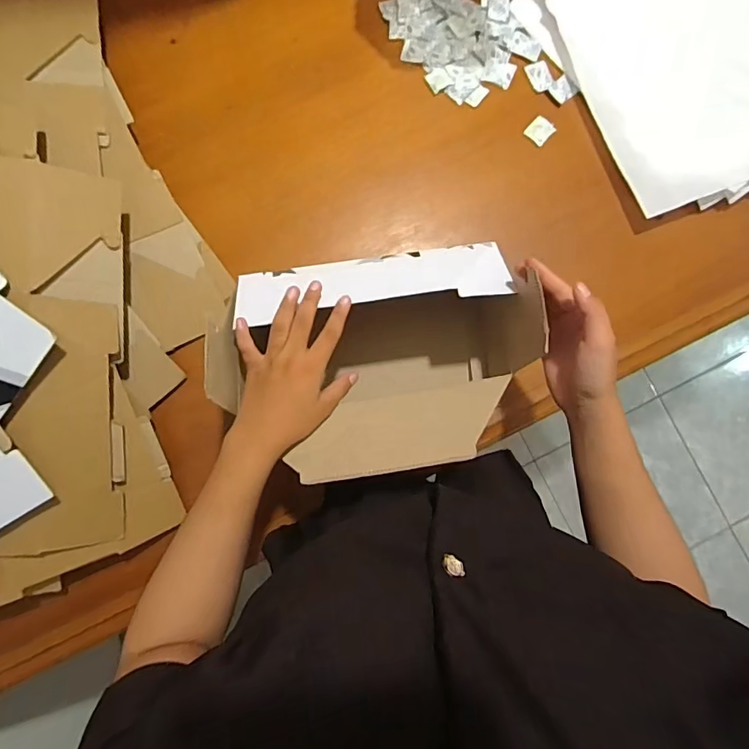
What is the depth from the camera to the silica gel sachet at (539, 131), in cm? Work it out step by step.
Edges: (549, 121), (530, 141)
Actual size across the view ≈ 3.7 cm
Size in pixels = √((549 − 530)² + (141 − 121)²) = 28 px
Focal length ≈ 480 px
Depth = focal length × actual size / size in pixels = 480 × 3.7 / 28 = 63.4 cm
